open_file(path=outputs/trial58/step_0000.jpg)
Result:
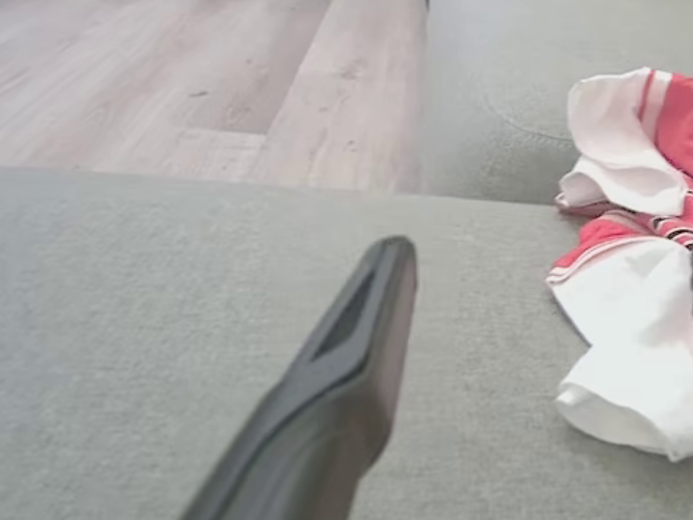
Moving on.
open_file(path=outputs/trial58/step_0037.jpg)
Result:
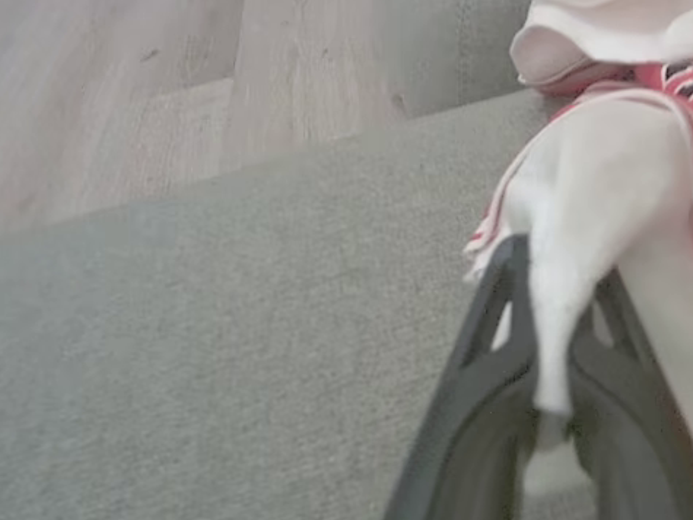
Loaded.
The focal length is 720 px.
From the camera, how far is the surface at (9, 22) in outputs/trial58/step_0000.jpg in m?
1.66
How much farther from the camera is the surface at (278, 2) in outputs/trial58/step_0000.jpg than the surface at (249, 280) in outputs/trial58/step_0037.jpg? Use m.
1.69
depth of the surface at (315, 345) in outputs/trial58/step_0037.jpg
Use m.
0.21
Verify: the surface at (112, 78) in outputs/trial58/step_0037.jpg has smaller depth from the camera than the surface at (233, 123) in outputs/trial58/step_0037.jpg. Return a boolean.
false
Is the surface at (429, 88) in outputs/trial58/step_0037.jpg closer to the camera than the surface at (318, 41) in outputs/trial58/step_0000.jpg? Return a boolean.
true
